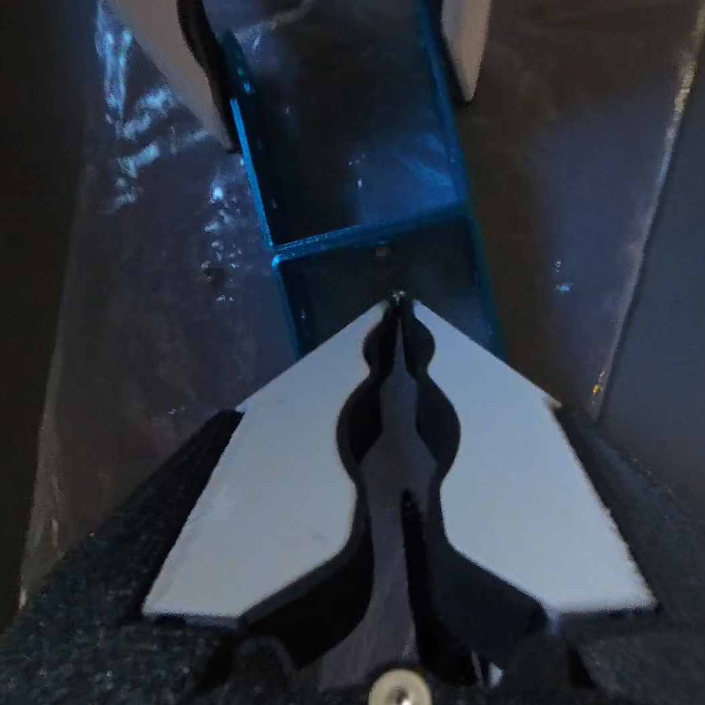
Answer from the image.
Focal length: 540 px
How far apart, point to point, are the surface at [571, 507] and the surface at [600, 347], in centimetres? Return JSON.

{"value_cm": 9.9}

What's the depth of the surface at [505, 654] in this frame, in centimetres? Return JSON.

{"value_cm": 6.9}

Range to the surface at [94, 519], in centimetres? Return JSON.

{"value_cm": 19.4}

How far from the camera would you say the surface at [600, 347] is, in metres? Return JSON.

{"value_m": 0.157}

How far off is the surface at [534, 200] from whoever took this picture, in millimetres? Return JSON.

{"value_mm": 158}

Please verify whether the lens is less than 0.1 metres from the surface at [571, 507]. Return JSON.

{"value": true}

